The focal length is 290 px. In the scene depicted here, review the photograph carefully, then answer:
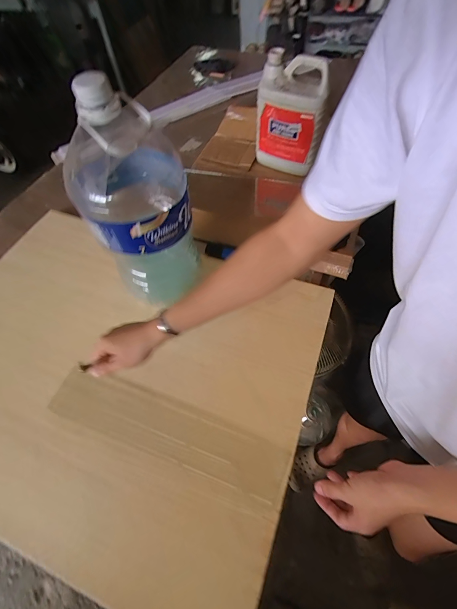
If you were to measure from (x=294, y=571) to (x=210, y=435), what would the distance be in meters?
0.845

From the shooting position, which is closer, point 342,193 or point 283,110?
point 342,193

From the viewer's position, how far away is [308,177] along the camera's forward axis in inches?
12.42

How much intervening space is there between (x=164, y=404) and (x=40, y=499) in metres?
0.236

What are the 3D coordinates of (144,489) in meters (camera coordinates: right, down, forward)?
(-0.134, 0.295, 0.476)

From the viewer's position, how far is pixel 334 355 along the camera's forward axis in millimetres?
968

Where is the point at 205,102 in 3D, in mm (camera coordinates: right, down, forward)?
(-85, -753, 1084)

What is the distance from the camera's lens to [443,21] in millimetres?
168

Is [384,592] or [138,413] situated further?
[384,592]

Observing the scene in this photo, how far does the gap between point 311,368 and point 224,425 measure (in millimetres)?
190

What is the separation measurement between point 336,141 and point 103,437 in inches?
22.07

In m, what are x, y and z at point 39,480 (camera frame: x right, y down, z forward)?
(-0.318, 0.296, 0.506)

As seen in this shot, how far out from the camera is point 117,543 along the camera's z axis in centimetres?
43.9

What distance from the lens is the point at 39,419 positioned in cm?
56.3

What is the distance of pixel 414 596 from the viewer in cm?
89.9

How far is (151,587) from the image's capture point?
0.412 metres

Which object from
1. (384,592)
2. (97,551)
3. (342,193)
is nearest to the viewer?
(342,193)

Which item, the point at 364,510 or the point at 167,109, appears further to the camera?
the point at 167,109

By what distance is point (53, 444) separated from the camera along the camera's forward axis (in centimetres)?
53.1

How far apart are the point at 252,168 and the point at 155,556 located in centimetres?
89.1

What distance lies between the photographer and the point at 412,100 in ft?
0.653

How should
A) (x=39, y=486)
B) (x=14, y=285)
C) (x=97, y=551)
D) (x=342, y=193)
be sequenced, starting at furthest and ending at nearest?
(x=14, y=285)
(x=39, y=486)
(x=97, y=551)
(x=342, y=193)

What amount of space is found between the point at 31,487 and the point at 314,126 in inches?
36.98
